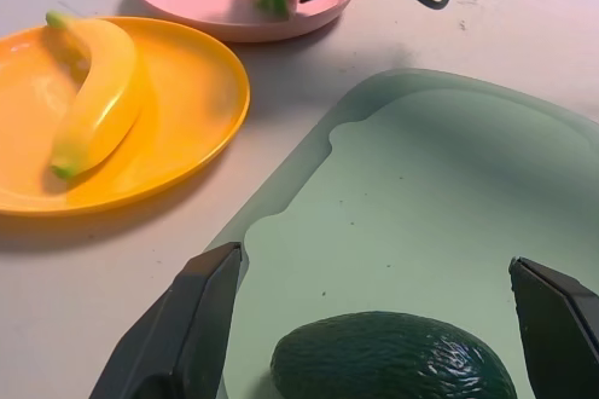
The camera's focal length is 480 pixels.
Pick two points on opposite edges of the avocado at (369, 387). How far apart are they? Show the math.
True size ≈ 9.0 cm
Edges: (275, 384), (516, 393)
Apparent size = sqrt((516 - 275)^2 + (393 - 384)^2) = 241 px
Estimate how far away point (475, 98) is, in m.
0.37
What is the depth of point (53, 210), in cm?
25.0
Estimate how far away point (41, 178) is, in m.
0.28
